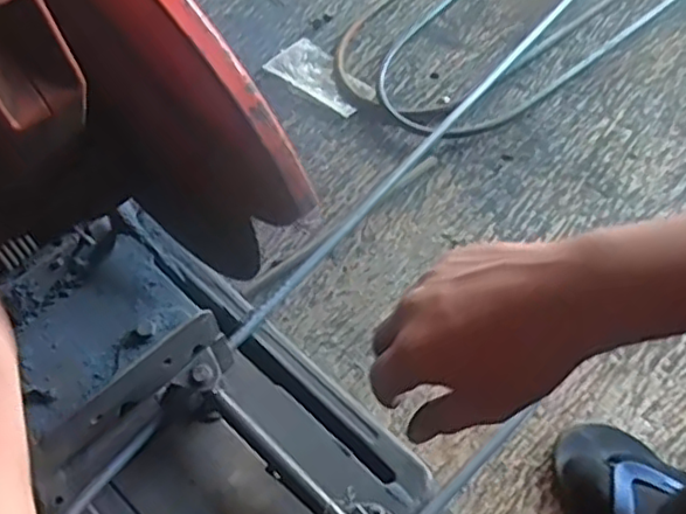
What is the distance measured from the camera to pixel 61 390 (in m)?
0.667

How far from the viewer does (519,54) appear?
0.976 metres

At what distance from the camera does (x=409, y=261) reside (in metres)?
0.821

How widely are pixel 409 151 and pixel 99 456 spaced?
49.4 centimetres

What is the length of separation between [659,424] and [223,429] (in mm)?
426

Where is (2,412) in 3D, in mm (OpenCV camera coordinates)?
(-115, 53, 247)

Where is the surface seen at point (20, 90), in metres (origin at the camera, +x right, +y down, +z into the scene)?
(-0.117, -0.060, 0.265)

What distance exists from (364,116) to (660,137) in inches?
14.60

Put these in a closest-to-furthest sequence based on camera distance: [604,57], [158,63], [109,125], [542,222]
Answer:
[158,63], [109,125], [542,222], [604,57]

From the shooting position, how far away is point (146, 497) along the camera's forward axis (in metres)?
0.621

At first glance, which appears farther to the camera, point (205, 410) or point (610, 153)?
point (610, 153)

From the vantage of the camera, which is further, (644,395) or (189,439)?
(644,395)

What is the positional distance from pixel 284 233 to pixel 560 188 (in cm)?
33.3

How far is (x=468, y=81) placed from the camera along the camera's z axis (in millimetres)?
967

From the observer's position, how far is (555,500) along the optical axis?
67.5cm

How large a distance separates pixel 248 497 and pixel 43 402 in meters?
0.209

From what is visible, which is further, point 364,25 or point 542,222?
point 364,25

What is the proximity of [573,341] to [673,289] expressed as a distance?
0.048 meters

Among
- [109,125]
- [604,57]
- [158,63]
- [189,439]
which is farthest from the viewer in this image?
[604,57]

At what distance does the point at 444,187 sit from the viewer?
876 mm

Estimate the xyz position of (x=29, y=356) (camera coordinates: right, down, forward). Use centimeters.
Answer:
(-29.6, 9.4, 68.9)

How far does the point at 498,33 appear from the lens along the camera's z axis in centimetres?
100.6

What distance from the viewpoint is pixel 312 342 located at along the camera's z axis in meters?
0.769
